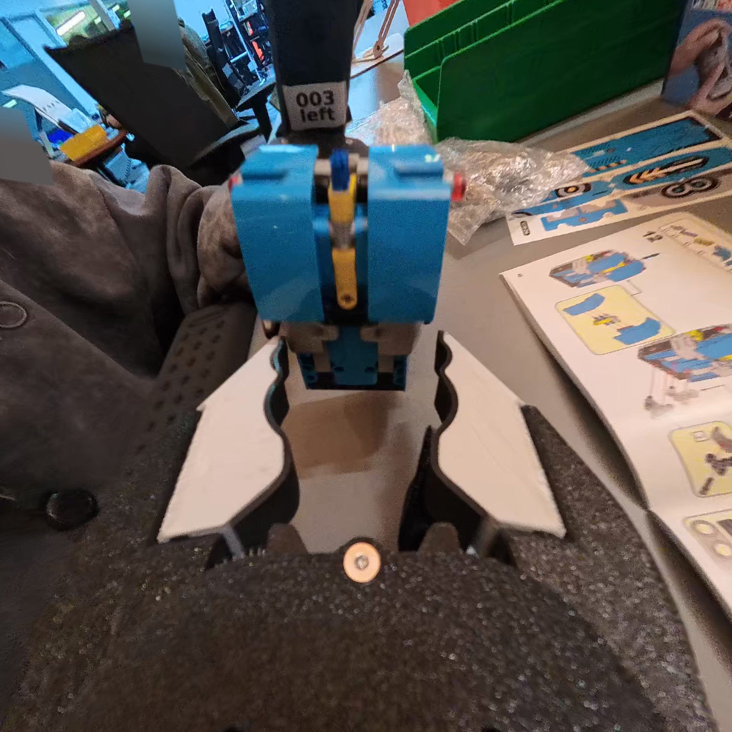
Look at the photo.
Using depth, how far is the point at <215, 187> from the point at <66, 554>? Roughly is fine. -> Approx. 37 cm.
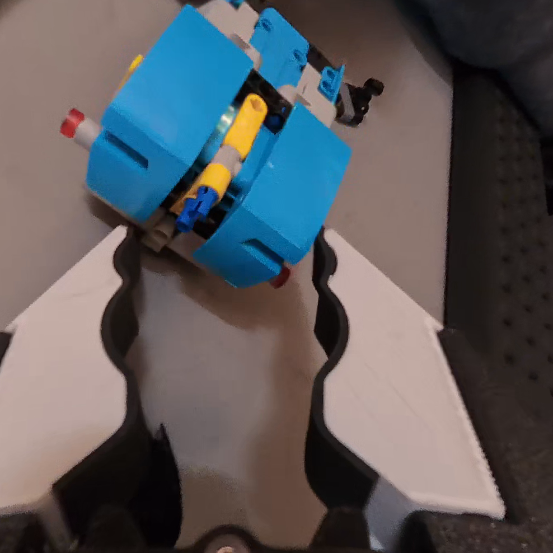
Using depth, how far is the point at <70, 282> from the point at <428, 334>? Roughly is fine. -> Approx. 8 cm.
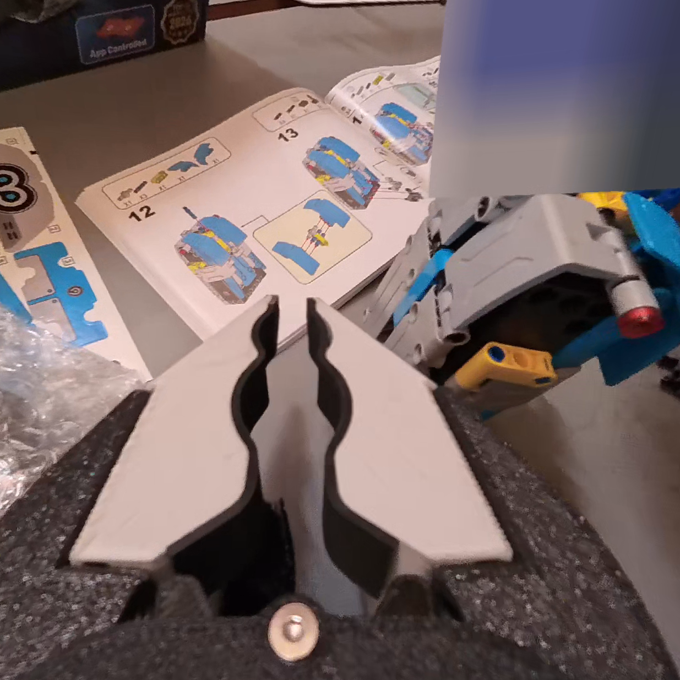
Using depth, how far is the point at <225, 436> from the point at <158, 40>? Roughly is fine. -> Approx. 32 cm.
